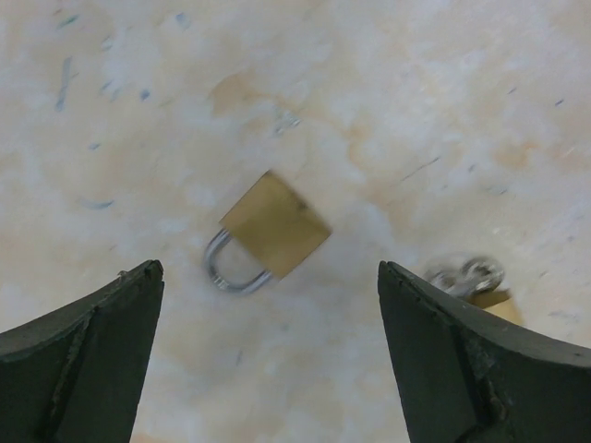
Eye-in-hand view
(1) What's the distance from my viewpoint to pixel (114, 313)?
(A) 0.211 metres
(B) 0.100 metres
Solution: B
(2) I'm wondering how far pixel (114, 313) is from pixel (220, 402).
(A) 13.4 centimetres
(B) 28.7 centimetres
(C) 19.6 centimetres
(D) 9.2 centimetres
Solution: A
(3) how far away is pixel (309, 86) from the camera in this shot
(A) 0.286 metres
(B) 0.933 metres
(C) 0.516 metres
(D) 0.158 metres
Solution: D
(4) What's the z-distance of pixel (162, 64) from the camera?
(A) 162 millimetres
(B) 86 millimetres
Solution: A
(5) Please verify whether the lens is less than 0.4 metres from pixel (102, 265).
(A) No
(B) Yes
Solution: B
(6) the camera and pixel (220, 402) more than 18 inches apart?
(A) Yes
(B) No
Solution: B
